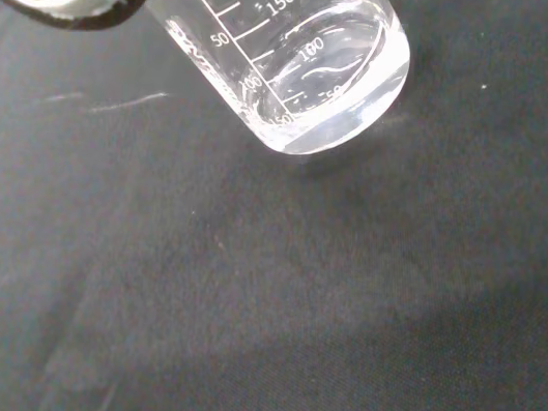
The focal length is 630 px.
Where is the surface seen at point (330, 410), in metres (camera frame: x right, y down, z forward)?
(0.014, 0.051, 0.155)

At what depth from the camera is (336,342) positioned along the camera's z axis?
0.17 meters

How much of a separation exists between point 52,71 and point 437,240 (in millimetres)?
314

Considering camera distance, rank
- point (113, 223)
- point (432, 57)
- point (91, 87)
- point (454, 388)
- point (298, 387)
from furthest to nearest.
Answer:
point (91, 87) → point (113, 223) → point (432, 57) → point (298, 387) → point (454, 388)

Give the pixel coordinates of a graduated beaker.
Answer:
(306, 68)

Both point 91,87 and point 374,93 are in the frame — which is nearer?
point 374,93

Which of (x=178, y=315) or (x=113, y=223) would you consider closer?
(x=178, y=315)

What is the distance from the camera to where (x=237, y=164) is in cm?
23.8

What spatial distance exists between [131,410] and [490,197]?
12.2cm

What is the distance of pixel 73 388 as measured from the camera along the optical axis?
0.21 meters

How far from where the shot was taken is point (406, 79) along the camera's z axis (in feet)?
0.70

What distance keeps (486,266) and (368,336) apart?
3.4cm

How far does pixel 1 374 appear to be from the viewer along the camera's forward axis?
242 millimetres

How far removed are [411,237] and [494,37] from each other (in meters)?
0.08

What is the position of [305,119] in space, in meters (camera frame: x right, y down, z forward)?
(0.010, -0.028, 0.206)

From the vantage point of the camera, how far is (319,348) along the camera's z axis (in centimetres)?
16.8

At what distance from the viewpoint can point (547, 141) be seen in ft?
0.55

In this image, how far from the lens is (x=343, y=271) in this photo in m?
0.18
